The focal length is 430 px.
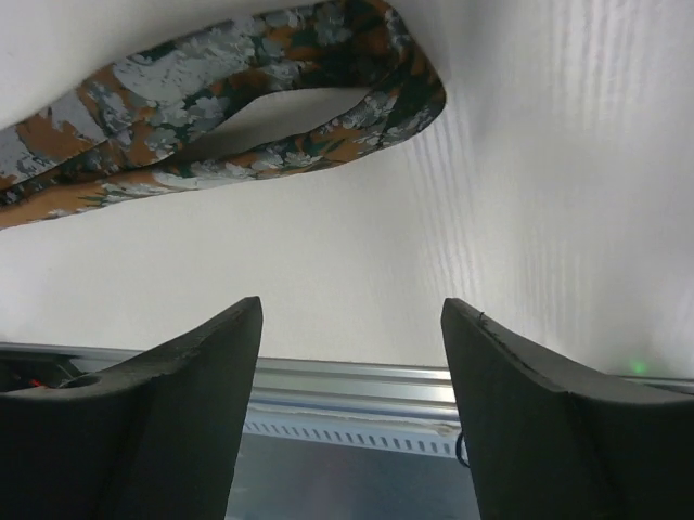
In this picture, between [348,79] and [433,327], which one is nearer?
[348,79]

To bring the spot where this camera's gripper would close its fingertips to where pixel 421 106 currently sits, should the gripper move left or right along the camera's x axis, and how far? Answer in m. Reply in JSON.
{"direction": "right", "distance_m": 0.030}

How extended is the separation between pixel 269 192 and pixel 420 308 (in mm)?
117

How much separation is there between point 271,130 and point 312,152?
0.032 metres

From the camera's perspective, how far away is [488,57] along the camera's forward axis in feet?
0.543

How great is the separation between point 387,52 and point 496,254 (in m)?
0.120

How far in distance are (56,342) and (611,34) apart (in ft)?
1.593

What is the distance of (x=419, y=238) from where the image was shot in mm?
237

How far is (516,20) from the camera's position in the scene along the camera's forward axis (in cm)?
15.5

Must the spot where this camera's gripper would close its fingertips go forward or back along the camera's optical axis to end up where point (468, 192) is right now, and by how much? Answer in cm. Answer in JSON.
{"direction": "forward", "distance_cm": 5.8}

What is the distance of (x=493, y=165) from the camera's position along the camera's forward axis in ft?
0.640

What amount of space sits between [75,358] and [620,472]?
0.478 m

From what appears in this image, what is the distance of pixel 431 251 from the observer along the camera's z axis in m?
0.241

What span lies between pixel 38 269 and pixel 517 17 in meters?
0.376

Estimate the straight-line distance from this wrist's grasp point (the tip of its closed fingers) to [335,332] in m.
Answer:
0.158

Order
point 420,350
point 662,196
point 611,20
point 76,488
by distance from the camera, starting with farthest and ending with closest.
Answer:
point 420,350
point 662,196
point 611,20
point 76,488

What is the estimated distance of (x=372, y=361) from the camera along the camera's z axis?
1.029ft

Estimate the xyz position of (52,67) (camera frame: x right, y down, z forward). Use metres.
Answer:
(-0.156, -0.112, 0.218)

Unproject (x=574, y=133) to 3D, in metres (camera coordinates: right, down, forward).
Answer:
(0.096, -0.062, 0.177)

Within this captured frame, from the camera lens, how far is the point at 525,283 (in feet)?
0.782

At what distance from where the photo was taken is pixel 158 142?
0.205 m

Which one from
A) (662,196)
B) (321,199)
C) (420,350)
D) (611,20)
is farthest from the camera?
(420,350)

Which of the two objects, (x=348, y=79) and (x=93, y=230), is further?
(x=93, y=230)

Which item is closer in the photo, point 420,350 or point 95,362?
point 420,350

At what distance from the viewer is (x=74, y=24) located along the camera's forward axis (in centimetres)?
20.0

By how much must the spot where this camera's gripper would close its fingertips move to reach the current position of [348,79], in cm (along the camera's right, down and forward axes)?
(0.1, -9.9, 2.2)

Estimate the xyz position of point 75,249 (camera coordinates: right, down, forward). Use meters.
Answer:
(-0.205, -0.022, 0.314)
